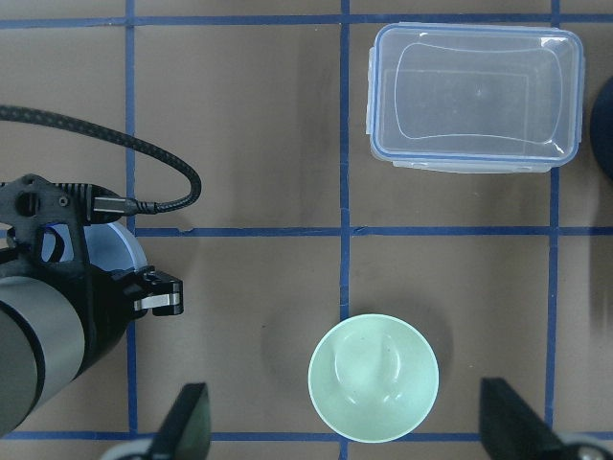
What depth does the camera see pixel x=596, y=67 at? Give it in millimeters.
492 mm

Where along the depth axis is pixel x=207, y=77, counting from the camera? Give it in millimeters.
499 mm

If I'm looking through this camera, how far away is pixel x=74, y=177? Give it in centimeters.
50.5 cm

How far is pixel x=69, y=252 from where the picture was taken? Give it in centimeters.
29.6 cm

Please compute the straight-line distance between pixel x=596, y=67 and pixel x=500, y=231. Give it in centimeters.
21.0 cm

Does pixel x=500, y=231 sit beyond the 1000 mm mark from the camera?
no

